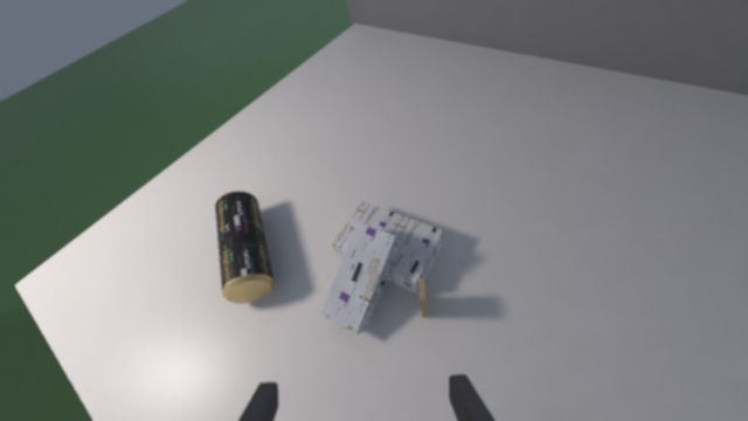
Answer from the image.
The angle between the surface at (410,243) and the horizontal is 0°.
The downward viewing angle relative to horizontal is 53°.
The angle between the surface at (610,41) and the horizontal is 90°.
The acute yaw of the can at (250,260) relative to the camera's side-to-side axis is 69°.
